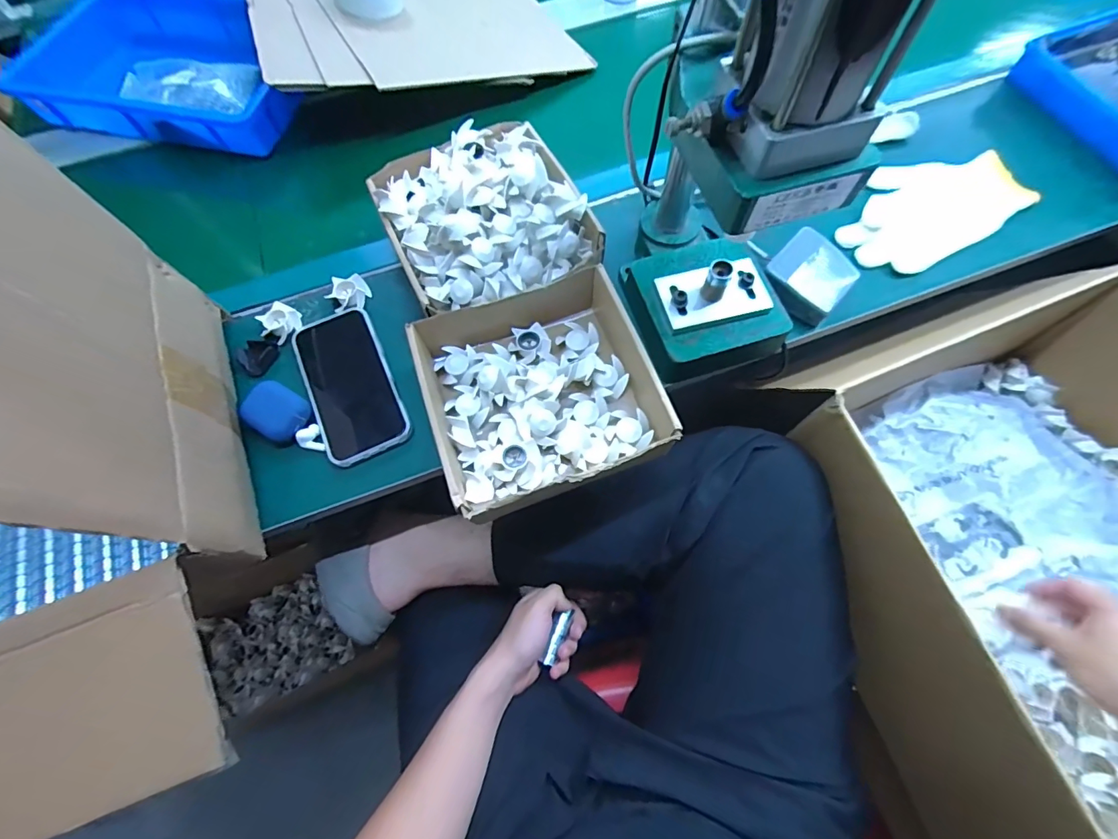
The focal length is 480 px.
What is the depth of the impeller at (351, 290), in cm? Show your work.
Edges: (325, 296), (372, 296)
Real size across the view ≈ 5.3 cm
Size in pixels = 372 - 325 = 47 px
Distance from the camera = focal length × real size / size in pixels = 480 × 5.3 / 47 = 54.1 cm
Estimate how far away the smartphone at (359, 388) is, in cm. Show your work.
Edges: (322, 319), (376, 456)
Real size across the view ≈ 14.9 cm
Size in pixels = √((376 - 322)² + (456 - 319)²) = 147 px
Distance from the camera = focal length × real size / size in pixels = 480 × 14.9 / 147 = 48.7 cm
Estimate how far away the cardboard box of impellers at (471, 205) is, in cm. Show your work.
Edges: (397, 257), (570, 178)
Real size across the view ≈ 20.4 cm
Size in pixels = √((570 - 397)² + (257 - 178)²) = 190 px
Distance from the camera = focal length × real size / size in pixels = 480 × 20.4 / 190 = 51.5 cm
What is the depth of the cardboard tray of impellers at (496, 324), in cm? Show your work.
Edges: (430, 427), (648, 355)
Real size across the view ≈ 21.6 cm
Size in pixels = √((648 - 430)² + (427 - 355)²) = 230 px
Distance from the camera = focal length × real size / size in pixels = 480 × 21.6 / 230 = 45.1 cm
